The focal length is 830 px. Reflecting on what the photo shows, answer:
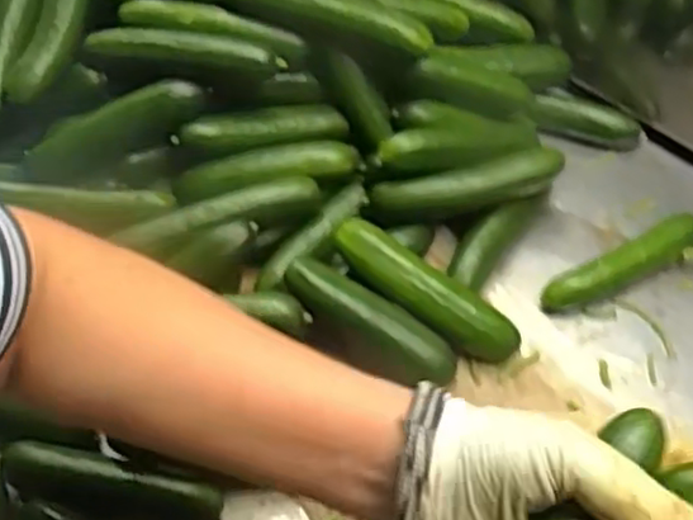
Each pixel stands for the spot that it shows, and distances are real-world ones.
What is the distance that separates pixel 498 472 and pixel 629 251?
0.946 feet

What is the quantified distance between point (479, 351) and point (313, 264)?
0.12m

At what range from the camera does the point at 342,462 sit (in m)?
0.34

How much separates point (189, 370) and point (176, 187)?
23.9 centimetres

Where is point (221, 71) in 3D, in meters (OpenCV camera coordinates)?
(-0.083, -0.125, 0.549)

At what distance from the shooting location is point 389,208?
1.834 ft

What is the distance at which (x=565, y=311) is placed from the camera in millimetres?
558

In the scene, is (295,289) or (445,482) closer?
(445,482)

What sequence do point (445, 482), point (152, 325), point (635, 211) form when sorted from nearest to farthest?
1. point (445, 482)
2. point (152, 325)
3. point (635, 211)

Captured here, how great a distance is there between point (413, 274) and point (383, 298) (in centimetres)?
2.4

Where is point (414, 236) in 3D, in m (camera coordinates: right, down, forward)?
(0.047, -0.016, 0.564)

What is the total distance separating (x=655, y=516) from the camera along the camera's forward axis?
296mm

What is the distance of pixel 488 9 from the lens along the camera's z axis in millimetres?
641

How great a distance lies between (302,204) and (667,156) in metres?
0.29

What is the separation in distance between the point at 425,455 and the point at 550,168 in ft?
0.95

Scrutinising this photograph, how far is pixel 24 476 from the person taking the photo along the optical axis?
1.569ft

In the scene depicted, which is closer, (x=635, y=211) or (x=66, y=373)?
(x=66, y=373)

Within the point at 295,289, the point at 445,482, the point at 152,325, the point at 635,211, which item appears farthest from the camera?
the point at 635,211

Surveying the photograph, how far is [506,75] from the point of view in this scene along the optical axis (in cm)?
62.2

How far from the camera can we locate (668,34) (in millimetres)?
665

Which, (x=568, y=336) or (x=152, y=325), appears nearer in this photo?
(x=152, y=325)

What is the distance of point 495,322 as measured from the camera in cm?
52.0

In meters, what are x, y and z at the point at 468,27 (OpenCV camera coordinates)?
(0.093, -0.178, 0.628)
